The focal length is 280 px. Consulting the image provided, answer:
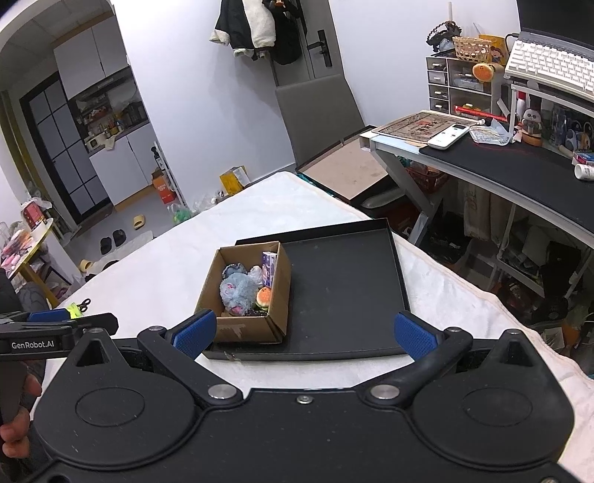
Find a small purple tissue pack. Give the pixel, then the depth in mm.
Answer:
[269, 269], 564 mm

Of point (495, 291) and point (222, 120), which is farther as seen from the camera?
point (222, 120)

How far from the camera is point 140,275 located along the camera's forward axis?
80.0 centimetres

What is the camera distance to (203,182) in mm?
1829

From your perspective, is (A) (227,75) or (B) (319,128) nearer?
(B) (319,128)

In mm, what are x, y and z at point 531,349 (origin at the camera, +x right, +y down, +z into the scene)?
(75, 34, 64)

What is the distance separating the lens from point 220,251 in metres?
0.62

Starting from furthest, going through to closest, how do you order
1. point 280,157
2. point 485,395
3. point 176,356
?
point 280,157, point 176,356, point 485,395

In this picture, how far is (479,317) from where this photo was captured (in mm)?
433

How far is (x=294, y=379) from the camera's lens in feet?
1.49

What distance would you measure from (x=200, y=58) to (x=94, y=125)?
200.4 cm

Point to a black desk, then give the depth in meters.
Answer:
[520, 175], 0.385 meters

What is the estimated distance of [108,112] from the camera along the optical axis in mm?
2338

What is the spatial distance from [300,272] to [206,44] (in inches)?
65.10

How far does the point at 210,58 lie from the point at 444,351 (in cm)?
195.1

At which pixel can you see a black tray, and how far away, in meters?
(345, 290), 0.579 meters

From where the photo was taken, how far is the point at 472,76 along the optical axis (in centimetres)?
54.7

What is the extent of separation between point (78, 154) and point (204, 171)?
7.272 ft

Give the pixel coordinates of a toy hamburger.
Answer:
(264, 297)

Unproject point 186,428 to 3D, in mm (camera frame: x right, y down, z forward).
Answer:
(-23, 36, 42)

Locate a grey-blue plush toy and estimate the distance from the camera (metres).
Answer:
(238, 292), 0.543 metres

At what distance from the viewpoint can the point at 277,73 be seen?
1673 mm
